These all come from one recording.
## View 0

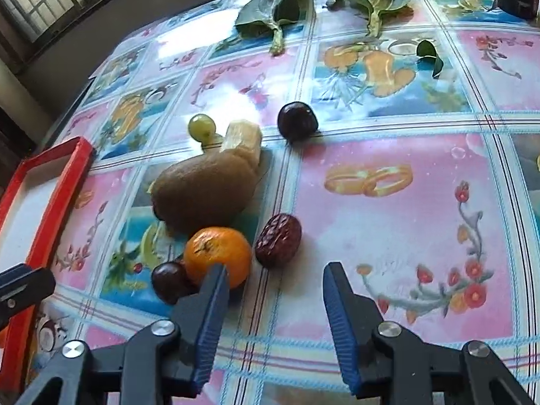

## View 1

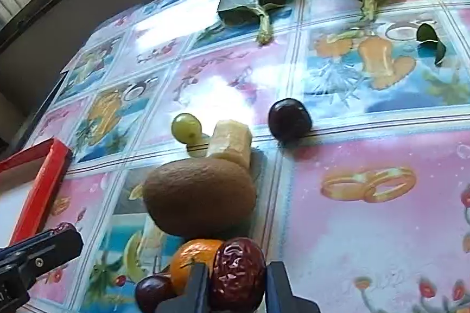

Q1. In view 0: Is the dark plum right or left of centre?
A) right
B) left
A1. B)

